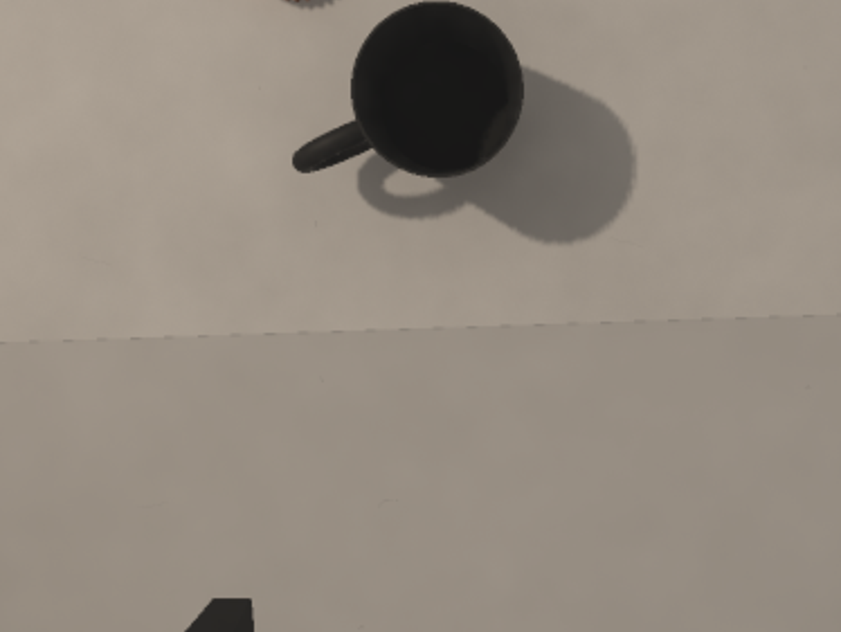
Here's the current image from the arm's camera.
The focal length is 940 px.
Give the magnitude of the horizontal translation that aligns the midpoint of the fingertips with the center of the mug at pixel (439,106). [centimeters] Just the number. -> 11
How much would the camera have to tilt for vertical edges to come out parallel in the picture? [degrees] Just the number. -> 82
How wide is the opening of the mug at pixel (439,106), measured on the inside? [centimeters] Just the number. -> 7
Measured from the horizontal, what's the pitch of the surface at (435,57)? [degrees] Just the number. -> 1
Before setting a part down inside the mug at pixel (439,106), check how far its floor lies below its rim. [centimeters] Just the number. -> 6
